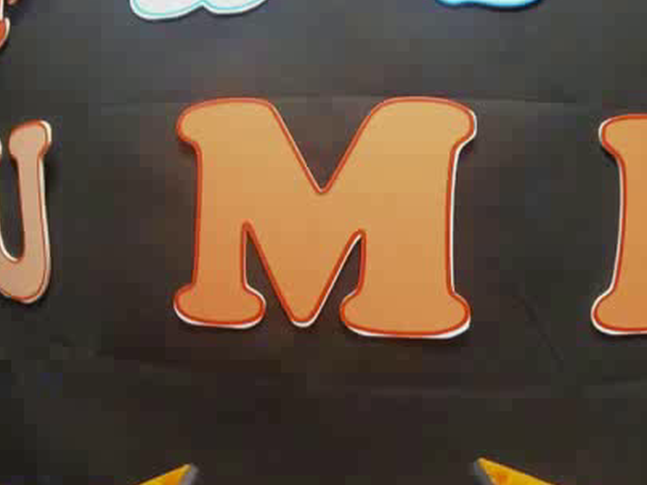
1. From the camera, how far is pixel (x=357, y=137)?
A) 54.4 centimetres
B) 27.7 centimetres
A) 54.4 centimetres
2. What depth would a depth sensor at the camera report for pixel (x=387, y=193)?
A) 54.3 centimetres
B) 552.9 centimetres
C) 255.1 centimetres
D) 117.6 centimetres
A) 54.3 centimetres
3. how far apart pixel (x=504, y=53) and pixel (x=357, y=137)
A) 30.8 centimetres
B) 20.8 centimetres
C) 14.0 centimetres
B) 20.8 centimetres
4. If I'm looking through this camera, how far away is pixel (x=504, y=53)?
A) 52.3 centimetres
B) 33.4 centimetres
A) 52.3 centimetres
